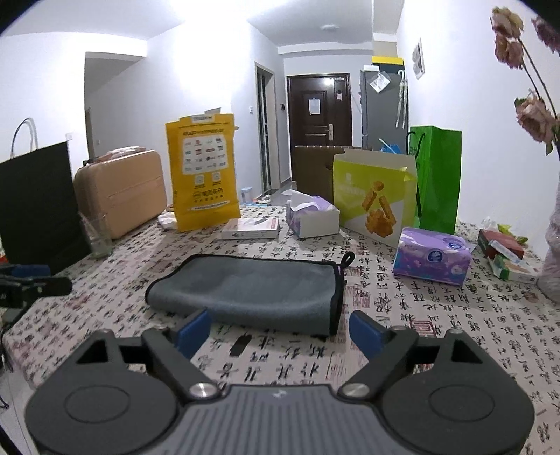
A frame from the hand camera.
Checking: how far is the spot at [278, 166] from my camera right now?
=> 4.22 meters
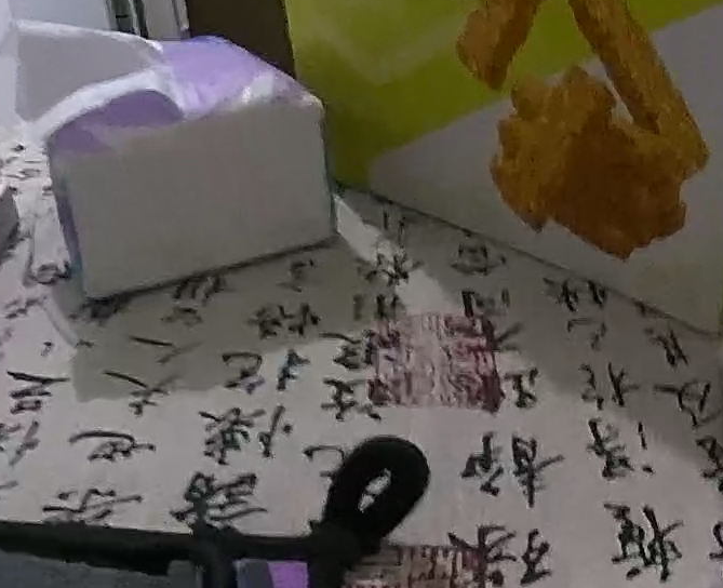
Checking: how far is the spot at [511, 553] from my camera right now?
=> 0.18 meters
